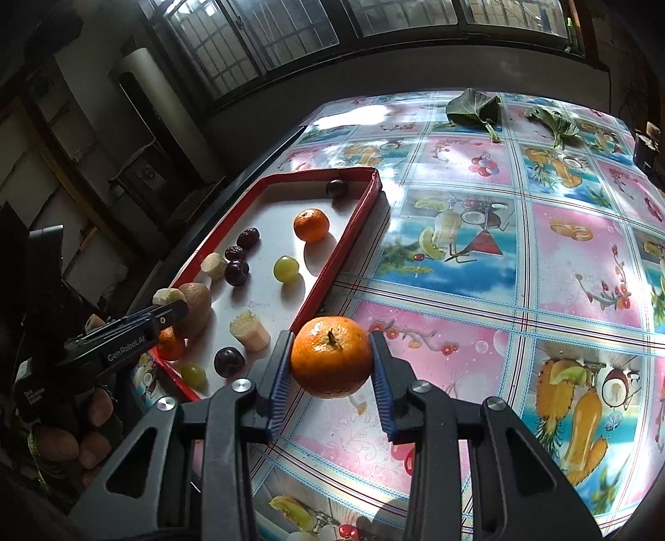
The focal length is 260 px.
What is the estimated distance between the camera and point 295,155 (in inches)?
18.32

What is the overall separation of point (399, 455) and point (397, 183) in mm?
277

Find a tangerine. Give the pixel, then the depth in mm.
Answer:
[331,356], 98 mm

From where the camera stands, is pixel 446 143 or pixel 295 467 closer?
pixel 295 467

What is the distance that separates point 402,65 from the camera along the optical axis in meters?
0.879

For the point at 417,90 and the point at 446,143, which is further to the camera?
the point at 417,90

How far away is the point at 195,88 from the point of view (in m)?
1.427

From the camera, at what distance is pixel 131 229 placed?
58.02 inches

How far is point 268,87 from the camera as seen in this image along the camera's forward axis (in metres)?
1.224

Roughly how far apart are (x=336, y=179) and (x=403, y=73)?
3.648 ft

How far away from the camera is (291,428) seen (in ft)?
0.530

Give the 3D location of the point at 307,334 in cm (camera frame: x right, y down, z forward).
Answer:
(-0.9, 2.6, 10.6)

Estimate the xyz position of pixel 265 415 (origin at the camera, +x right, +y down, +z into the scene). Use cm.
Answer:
(-2.0, 4.4, 6.9)

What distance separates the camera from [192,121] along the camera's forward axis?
1.484 meters

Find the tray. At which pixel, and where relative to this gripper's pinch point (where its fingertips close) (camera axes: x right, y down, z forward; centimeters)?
(333,266), offset (0.2, -4.3, 8.2)

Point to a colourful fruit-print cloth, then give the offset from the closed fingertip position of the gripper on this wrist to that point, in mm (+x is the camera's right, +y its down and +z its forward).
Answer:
(520, 258), offset (160, -50, 43)

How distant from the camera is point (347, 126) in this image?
1.536 ft

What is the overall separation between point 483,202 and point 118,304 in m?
2.040

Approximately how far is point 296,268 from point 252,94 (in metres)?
1.636

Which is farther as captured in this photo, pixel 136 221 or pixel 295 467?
pixel 136 221
